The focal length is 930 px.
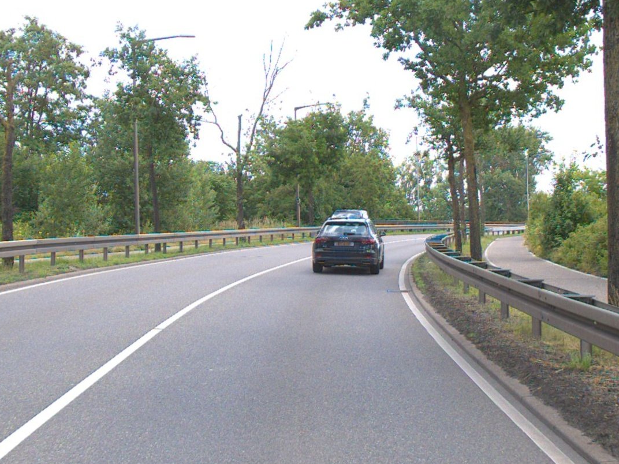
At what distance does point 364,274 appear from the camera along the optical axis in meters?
24.5

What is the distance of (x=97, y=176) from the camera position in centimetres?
4615

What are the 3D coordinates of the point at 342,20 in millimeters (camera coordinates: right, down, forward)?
(798, -4973, 22907)

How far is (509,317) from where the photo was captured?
12816 millimetres

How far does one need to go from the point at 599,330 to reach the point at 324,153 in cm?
4964

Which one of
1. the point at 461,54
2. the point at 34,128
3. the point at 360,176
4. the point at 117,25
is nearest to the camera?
the point at 461,54

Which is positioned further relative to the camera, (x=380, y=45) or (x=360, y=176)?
(x=360, y=176)

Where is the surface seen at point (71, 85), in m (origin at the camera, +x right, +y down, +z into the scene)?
(-15.37, -9.02, 59.76)

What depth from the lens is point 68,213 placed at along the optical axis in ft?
140

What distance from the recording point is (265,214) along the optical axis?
238 ft

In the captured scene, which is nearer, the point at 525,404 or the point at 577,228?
the point at 525,404

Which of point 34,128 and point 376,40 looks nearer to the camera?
point 376,40

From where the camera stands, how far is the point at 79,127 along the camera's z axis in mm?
60328

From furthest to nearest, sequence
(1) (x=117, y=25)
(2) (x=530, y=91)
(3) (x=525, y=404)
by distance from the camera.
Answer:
(1) (x=117, y=25) → (2) (x=530, y=91) → (3) (x=525, y=404)

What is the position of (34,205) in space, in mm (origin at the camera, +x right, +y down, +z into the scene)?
(-14134, -1324, 47673)

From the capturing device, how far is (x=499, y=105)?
2225 cm

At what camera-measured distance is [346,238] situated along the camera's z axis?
77.5 feet

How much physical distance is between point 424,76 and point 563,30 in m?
11.0

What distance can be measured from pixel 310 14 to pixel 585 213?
11.7 m

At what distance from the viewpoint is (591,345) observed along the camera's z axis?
350 inches

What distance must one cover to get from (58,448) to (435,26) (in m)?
16.1

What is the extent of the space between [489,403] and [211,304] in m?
8.38

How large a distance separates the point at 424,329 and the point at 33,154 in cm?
5007
